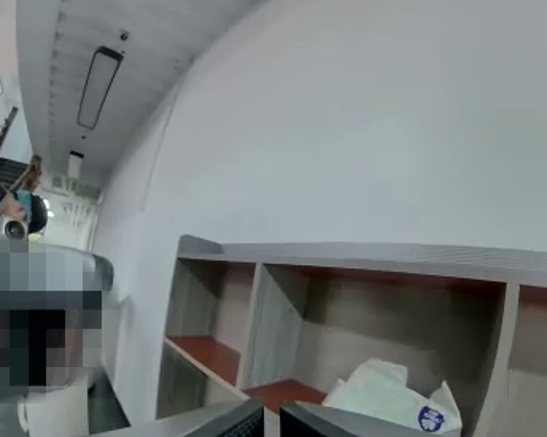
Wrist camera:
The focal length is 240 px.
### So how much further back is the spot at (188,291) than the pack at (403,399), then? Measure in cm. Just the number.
40.2

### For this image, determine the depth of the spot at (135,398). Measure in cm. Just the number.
82.6

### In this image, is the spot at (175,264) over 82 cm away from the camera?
no

